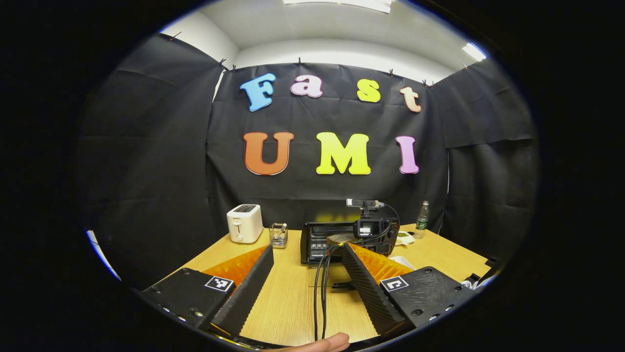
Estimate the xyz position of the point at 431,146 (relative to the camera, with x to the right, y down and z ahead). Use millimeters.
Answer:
(909, -277, 883)

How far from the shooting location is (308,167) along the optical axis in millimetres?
902

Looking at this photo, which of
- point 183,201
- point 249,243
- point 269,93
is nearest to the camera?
point 249,243

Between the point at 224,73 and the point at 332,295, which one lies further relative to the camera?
the point at 224,73

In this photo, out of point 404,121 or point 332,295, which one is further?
point 404,121

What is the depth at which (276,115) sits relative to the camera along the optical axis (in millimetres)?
879

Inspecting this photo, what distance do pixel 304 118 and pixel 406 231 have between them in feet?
3.082

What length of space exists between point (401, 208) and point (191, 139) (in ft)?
4.804

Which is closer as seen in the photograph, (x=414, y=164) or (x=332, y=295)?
(x=332, y=295)

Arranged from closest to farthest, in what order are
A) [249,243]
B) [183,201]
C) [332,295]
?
[332,295], [249,243], [183,201]

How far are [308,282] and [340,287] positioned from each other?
97 mm

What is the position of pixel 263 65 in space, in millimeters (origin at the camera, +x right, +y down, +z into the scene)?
(-348, -967, 823)

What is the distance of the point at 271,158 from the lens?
0.889 metres

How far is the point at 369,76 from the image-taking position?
2.904 ft

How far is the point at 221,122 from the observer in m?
0.831

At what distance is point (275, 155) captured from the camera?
35.11 inches

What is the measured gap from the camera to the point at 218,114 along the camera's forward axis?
32.26 inches

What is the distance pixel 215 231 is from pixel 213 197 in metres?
0.297

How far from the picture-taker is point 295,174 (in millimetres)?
895

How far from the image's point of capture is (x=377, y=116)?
917mm

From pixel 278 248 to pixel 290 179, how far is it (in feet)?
1.481

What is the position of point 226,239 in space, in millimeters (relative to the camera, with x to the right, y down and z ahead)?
(-383, 313, 590)

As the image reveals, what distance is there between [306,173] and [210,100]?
0.939m
